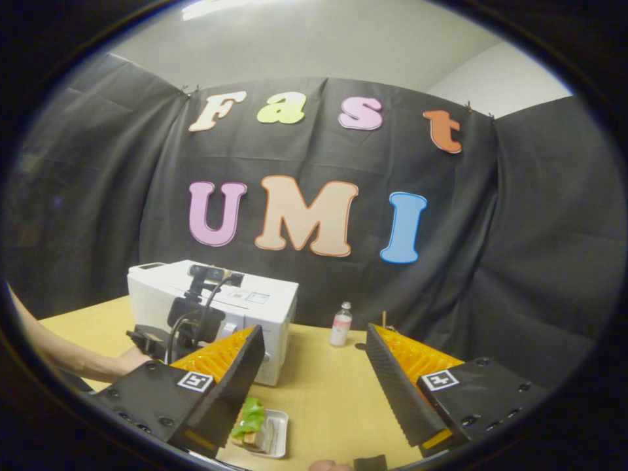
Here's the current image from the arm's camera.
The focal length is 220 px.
- When you look at this photo, can you tell me which of the two, the small bottle @ x=342, y=324 or the yellow table @ x=330, y=392, is positioned farther away from the camera that took it?
- the small bottle
- Which is the closer of the two, the microwave @ x=254, y=304 or point x=304, y=161?
- the microwave @ x=254, y=304
- distance camera point x=200, y=257
Report lengths in centimeters.
- 79.3 centimeters
